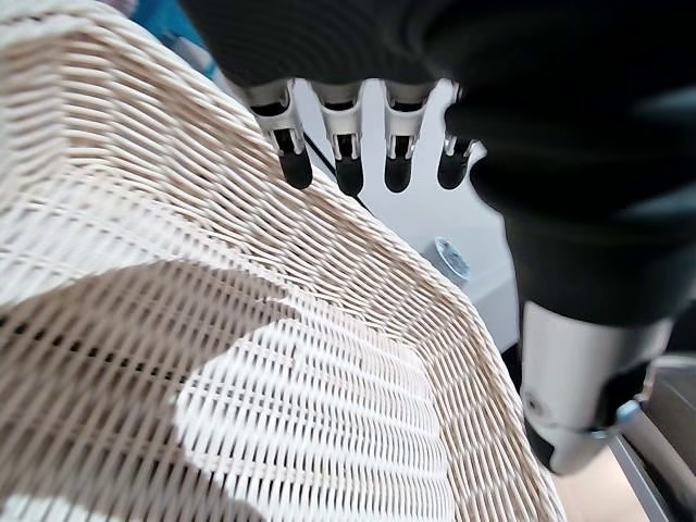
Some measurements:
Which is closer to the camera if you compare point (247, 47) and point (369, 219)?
point (247, 47)
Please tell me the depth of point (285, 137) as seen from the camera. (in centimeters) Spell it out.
twelve centimetres
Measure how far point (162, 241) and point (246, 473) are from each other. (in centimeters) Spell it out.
eleven centimetres
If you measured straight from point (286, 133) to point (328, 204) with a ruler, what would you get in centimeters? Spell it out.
ten centimetres
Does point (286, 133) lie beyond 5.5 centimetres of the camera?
yes
